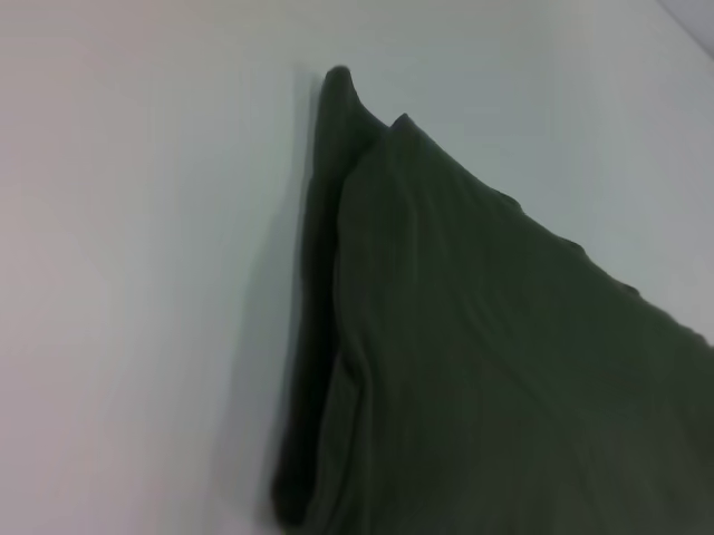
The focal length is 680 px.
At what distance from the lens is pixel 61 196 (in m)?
0.220

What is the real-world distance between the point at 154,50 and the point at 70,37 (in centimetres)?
3.5

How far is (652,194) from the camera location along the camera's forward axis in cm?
61.1

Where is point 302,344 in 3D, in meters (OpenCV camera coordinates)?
(-0.018, 0.028, 0.259)

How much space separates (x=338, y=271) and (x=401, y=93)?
161 millimetres

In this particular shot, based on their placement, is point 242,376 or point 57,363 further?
point 242,376

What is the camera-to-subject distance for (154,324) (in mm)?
221

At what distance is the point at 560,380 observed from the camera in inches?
14.03

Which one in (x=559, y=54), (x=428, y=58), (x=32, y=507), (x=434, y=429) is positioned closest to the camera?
(x=32, y=507)

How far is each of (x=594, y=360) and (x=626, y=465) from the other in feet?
0.197

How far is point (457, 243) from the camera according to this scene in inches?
13.76

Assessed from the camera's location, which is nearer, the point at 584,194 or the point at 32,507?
the point at 32,507

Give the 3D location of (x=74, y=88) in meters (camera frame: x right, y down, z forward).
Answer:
(-0.098, -0.065, 0.244)

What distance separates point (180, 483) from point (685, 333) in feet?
1.371

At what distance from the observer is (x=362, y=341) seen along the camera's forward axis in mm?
269

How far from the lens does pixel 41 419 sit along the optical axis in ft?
0.607

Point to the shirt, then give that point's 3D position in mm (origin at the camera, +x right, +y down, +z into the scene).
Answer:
(502,369), at (73, 47, 325)

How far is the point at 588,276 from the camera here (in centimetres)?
43.7
